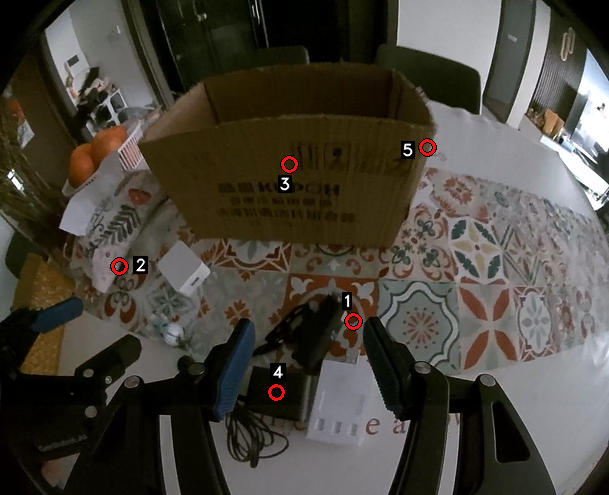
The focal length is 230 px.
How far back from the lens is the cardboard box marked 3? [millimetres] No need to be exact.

The camera is separated from the cardboard box marked 3 by 157 millimetres.

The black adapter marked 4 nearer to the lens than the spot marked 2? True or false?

true

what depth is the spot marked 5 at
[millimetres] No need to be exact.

Seen from the camera, the spot marked 5 lies at a depth of 127 millimetres.

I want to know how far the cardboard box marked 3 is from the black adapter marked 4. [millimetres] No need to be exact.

Between the cardboard box marked 3 and the black adapter marked 4, the distance is 176 millimetres.

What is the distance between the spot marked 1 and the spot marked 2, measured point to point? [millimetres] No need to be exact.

The spot marked 2 lies at a distance from the spot marked 1 of about 315 millimetres.

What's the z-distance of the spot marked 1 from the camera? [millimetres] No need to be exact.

Measured from the camera, the spot marked 1 is 216 millimetres away.

